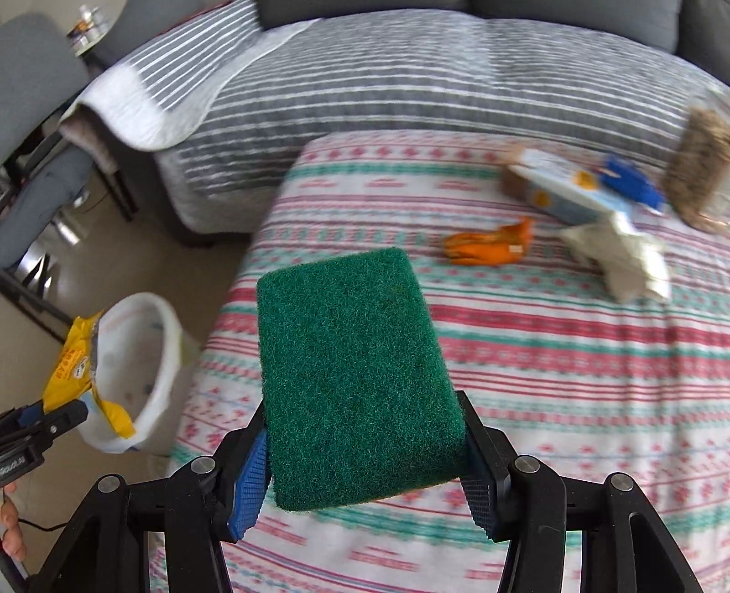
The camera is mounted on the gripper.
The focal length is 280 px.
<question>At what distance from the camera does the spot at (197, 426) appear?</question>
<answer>201 mm.</answer>
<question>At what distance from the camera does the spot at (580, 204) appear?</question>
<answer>205 mm.</answer>
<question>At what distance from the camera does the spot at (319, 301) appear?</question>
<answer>114 mm.</answer>
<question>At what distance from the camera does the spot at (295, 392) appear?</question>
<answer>98 mm.</answer>
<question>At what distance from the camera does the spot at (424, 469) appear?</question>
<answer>84 mm.</answer>
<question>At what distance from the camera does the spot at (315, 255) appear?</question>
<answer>249 mm.</answer>
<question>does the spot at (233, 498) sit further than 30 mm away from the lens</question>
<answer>Yep.</answer>
